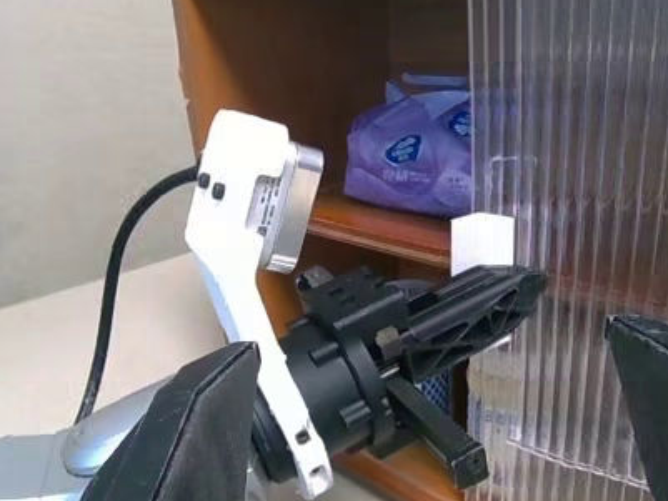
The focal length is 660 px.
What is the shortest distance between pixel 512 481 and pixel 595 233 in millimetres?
126

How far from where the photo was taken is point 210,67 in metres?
0.407

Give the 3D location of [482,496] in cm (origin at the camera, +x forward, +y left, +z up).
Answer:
(30.9, -7.2, -12.0)

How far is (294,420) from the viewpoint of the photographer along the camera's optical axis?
0.654 feet

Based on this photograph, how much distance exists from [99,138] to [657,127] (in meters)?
0.680

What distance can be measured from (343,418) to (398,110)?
22.4 cm

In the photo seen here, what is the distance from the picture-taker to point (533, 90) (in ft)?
0.820

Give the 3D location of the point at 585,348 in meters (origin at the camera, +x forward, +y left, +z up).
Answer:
(0.255, -0.100, -0.039)

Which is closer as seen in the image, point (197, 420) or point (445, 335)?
point (197, 420)

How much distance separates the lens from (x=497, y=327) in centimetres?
25.7

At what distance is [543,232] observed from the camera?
0.257 meters

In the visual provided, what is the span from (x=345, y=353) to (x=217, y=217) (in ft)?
0.200

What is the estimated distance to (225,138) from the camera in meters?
0.213

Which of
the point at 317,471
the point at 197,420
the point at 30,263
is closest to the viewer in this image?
the point at 197,420

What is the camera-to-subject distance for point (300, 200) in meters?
0.229

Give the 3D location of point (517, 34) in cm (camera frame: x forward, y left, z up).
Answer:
(25.0, -6.9, 8.1)

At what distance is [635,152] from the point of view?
22.9cm

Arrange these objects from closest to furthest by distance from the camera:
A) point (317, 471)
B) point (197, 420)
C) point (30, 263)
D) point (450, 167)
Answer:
point (197, 420) < point (317, 471) < point (450, 167) < point (30, 263)

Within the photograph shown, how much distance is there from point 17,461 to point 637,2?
255 mm

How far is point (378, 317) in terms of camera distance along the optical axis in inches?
8.85

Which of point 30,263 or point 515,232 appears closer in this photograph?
point 515,232

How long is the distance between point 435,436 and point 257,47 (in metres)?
0.301

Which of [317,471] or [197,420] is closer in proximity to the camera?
[197,420]
